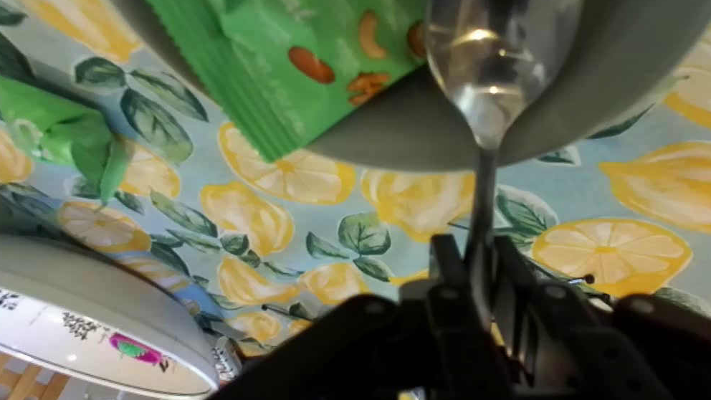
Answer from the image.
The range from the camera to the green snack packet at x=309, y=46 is 14.4 cm.
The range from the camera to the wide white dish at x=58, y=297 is 41.0 cm.
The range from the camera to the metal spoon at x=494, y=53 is 13.3 cm.
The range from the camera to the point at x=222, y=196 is 35.3 cm.
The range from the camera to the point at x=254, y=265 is 41.7 cm.
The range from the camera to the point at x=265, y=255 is 40.2 cm.
